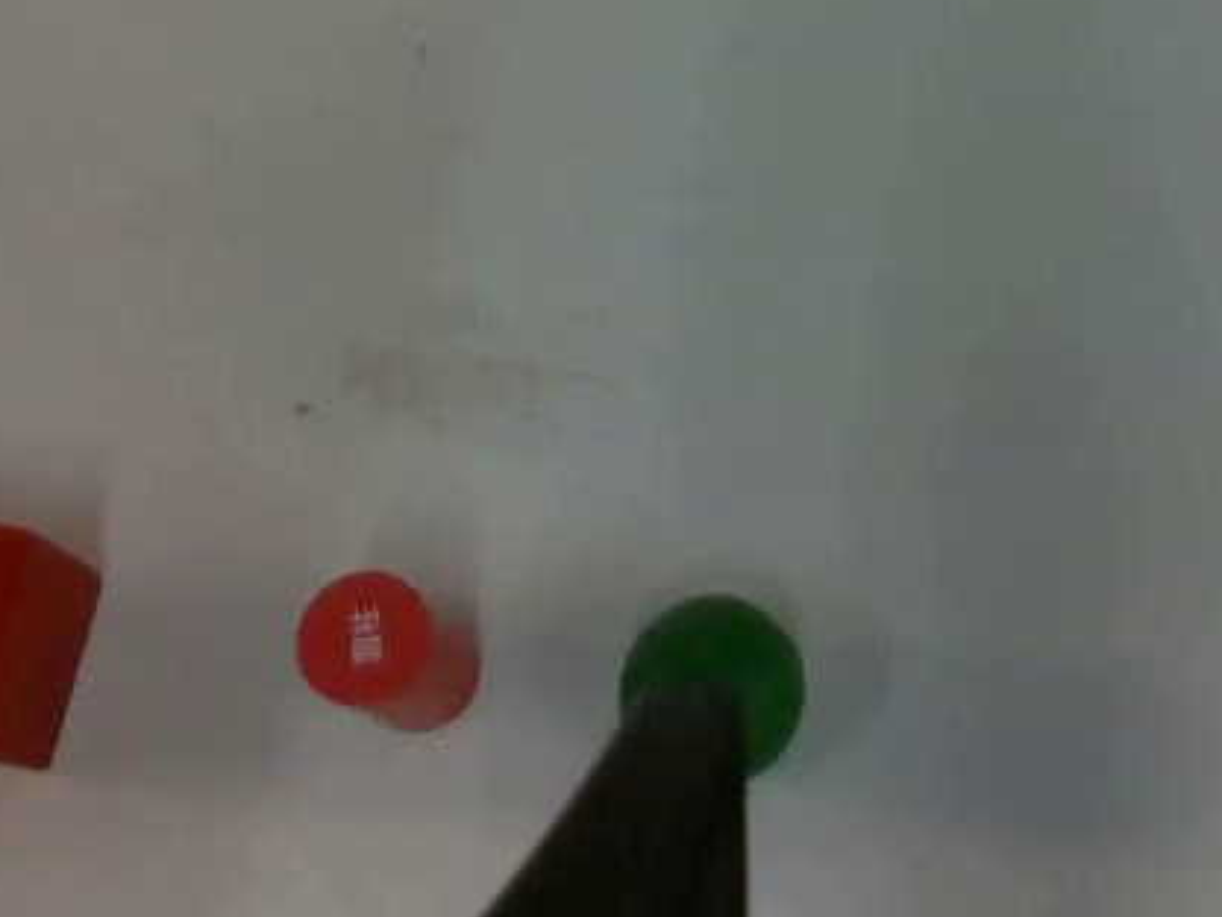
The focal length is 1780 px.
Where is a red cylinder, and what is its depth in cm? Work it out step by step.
Position in the image: (377, 653)
Edge pixels: (359, 710), (419, 592)
Apparent span = √((419 - 359)² + (710 - 592)²) = 132 px
True span ≈ 2.7 cm
Distance from the camera = focal length × true span / apparent span = 1780 × 2.7 / 132 = 36.4 cm
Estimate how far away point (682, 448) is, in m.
0.463
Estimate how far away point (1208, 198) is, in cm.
49.0
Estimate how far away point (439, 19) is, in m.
0.507
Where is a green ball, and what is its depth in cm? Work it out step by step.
Position in the image: (712, 639)
Edge pixels: (643, 631), (801, 715)
Apparent span = √((801 - 643)² + (715 - 631)²) = 179 px
True span ≈ 4.1 cm
Distance from the camera = focal length × true span / apparent span = 1780 × 4.1 / 179 = 40.8 cm
